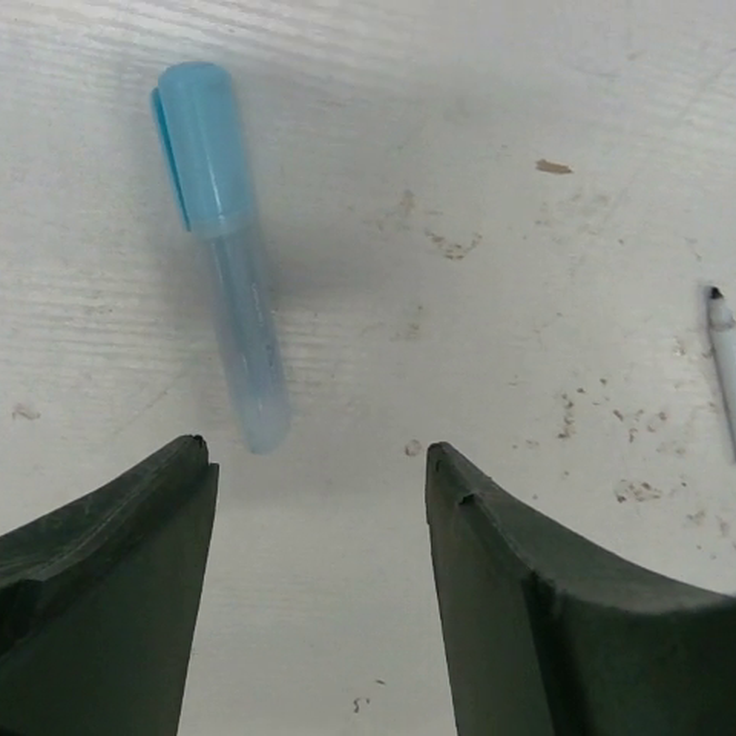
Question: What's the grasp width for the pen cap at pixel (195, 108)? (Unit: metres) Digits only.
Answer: 0.023

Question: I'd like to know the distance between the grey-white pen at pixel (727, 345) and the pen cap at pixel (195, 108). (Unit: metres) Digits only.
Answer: 0.206

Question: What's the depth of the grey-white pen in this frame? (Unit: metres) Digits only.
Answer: 0.247

